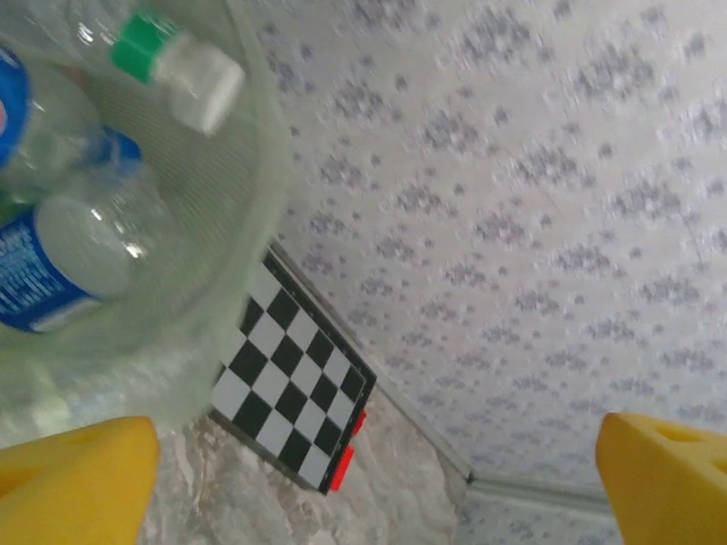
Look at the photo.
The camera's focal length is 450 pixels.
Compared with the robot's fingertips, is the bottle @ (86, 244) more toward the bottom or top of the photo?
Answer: top
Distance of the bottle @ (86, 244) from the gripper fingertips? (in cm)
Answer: 17.9 centimetres
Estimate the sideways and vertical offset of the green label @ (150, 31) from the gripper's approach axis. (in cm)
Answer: left 10.2 centimetres and up 8.5 centimetres
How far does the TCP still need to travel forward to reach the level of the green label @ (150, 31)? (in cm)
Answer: 15.7 centimetres
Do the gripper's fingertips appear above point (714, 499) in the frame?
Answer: yes
